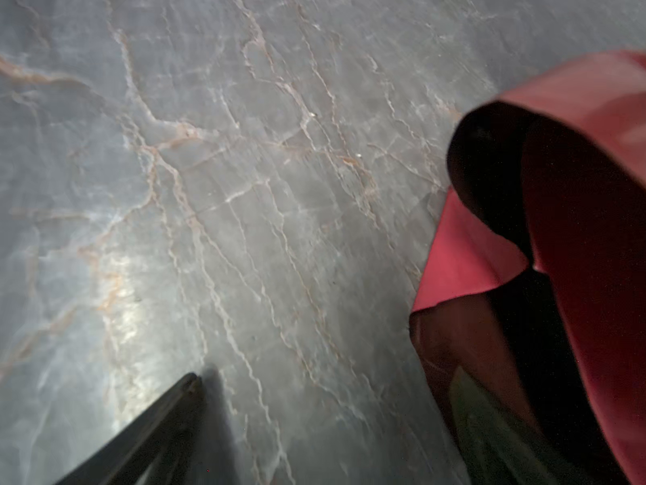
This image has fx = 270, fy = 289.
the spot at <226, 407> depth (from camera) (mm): 102
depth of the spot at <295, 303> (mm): 118
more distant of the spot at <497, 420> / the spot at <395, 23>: spot at <395, 23>
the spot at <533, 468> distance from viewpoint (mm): 56
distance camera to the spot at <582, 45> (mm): 240
